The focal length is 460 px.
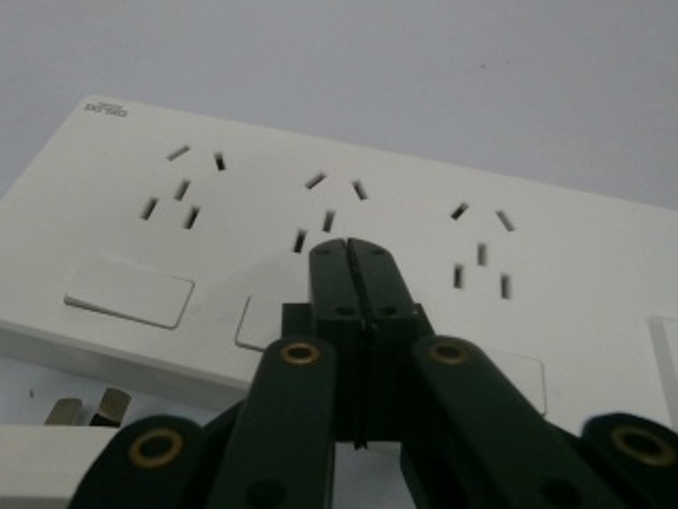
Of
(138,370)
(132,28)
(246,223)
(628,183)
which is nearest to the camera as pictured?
(138,370)

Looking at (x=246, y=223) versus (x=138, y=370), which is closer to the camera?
(x=138, y=370)

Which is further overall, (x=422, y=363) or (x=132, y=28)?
(x=132, y=28)

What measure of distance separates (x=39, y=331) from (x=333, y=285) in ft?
0.24

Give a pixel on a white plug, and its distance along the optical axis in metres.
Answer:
[26, 459], 0.079 metres

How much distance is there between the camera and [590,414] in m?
0.11

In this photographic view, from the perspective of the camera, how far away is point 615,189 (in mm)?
190

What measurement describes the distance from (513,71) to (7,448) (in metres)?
0.24

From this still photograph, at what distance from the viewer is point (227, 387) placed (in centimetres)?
10.5

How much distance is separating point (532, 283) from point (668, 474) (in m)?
0.08

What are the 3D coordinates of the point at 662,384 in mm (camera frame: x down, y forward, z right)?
(31, 116, 77)

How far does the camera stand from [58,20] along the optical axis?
0.713 feet

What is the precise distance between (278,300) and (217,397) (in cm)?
2.8

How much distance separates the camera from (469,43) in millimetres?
242

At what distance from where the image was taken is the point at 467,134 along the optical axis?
200mm

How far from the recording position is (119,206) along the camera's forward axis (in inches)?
4.95

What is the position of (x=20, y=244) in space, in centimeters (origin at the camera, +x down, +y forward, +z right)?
(-0.3, 11.5, -8.5)

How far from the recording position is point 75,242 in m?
0.12
